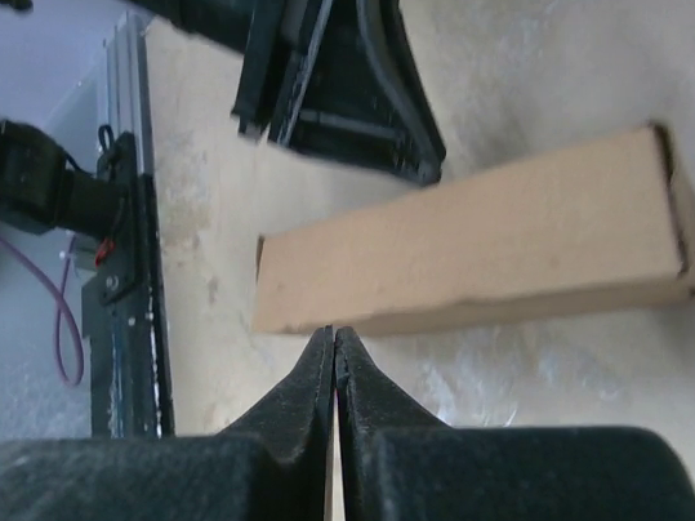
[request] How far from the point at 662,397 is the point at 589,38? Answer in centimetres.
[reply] 18.9
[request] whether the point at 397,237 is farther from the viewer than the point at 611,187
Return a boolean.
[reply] True
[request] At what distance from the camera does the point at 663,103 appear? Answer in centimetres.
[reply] 24.5
